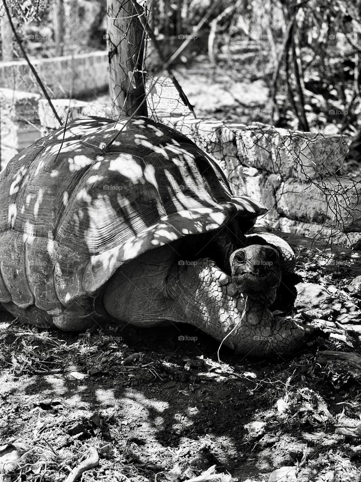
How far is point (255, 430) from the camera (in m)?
2.34
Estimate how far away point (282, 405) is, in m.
2.45
